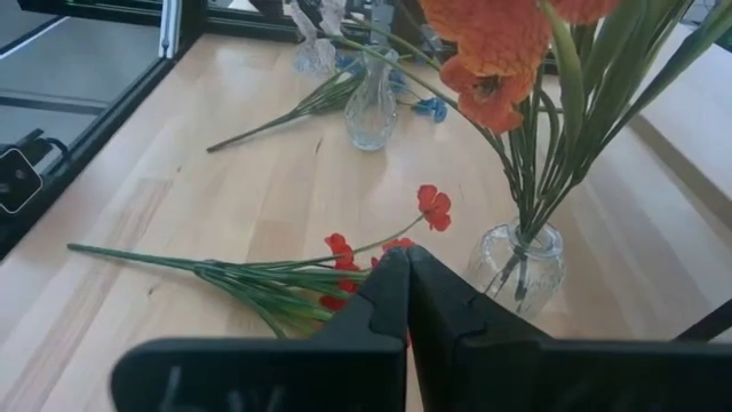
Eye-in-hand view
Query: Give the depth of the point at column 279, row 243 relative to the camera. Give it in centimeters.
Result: 33.5 centimetres.
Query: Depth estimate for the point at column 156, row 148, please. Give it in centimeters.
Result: 40.6 centimetres.
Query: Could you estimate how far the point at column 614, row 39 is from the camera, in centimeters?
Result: 14.4 centimetres.
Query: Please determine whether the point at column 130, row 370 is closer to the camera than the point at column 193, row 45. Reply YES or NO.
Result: YES.
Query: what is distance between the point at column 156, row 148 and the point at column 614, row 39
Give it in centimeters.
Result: 42.0 centimetres.
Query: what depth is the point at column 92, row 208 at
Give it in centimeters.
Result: 33.8 centimetres.
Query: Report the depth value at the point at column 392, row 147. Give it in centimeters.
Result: 45.7 centimetres.
